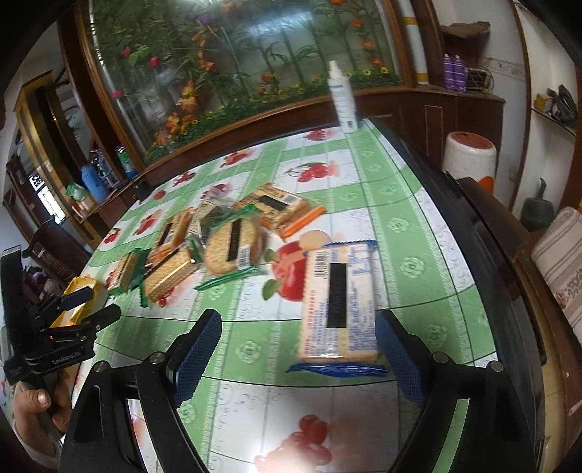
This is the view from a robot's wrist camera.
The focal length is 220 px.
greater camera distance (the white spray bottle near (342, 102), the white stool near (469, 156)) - The white stool
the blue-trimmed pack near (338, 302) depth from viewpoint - 0.16m
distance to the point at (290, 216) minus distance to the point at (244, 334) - 0.07m
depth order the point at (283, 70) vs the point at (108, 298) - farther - The point at (283, 70)
